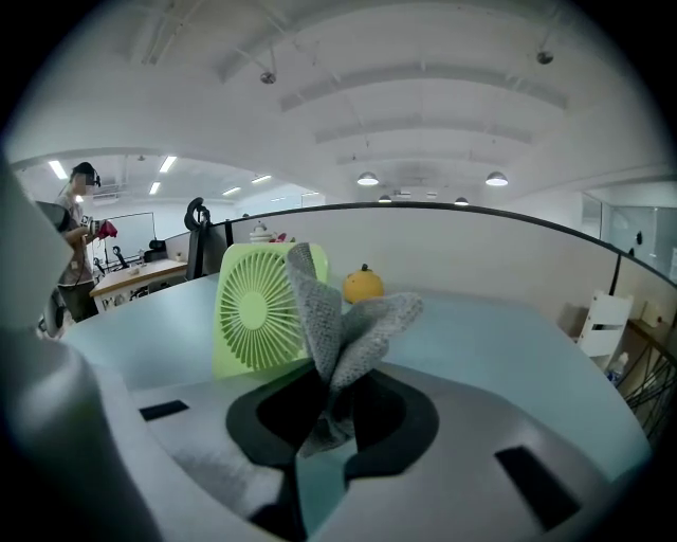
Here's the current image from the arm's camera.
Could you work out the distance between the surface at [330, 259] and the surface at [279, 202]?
5809mm
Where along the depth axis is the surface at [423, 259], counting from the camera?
426mm
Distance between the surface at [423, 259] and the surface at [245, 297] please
445mm
